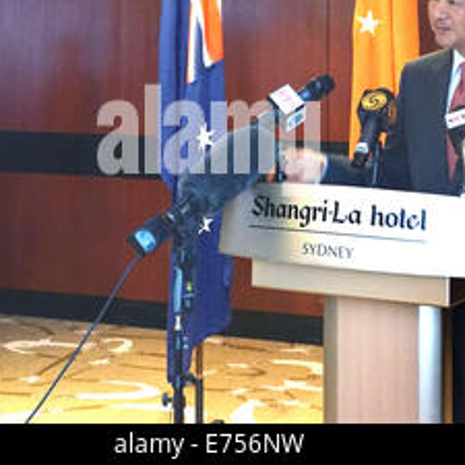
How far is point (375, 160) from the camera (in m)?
2.65
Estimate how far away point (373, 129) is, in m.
2.54
